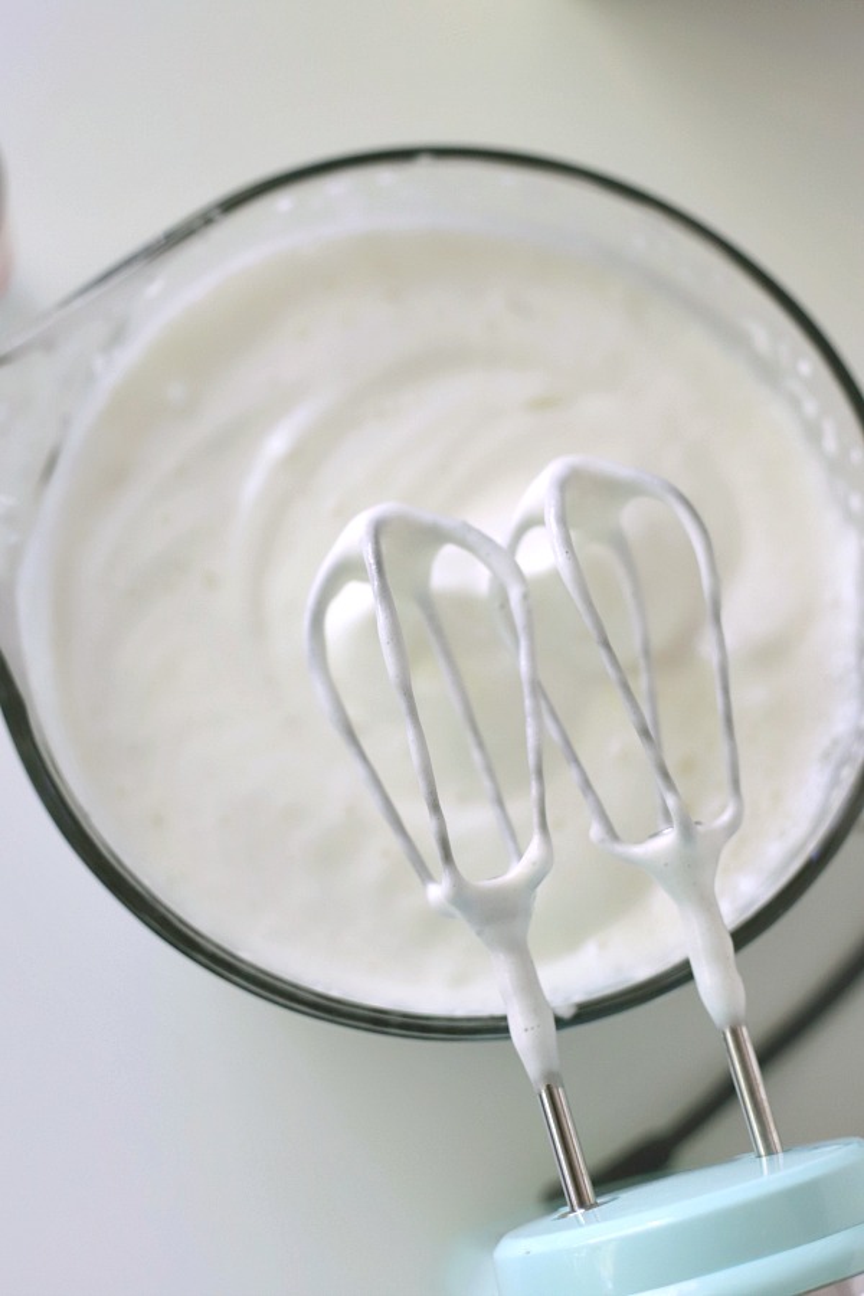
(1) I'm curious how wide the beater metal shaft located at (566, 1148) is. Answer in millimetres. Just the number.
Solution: 5
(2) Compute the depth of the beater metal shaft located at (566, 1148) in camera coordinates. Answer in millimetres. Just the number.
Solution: 394
